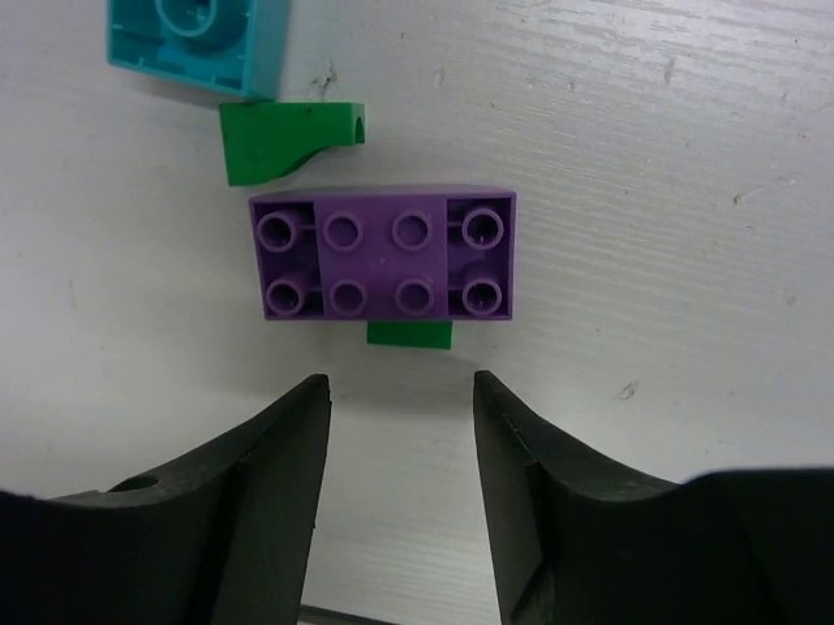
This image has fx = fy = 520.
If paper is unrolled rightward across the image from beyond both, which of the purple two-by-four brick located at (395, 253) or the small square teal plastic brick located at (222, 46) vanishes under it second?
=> The purple two-by-four brick
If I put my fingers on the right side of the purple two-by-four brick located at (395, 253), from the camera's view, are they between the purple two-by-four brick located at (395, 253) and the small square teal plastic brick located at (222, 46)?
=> No
